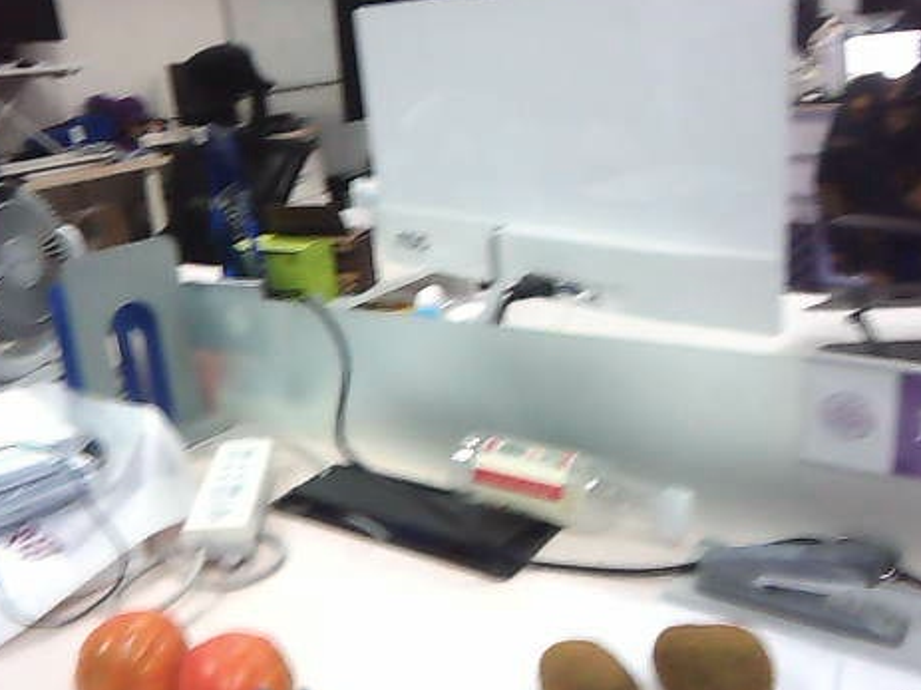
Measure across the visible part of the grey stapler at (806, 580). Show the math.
Real span ≈ 5.6 cm
Edge pixels: (797, 619), (816, 541)
Apparent span = √((816 − 797)² + (619 − 541)²) = 80 px
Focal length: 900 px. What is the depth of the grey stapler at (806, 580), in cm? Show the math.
Depth = focal length × real span / apparent span = 900 × 5.6 / 80 = 63.0 cm
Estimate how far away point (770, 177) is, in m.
0.767
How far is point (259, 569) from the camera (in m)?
0.773
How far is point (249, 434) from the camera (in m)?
1.052
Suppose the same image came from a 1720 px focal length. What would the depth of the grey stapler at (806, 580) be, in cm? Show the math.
Depth = focal length × real span / apparent span = 1720 × 5.6 / 80 = 120.4 cm
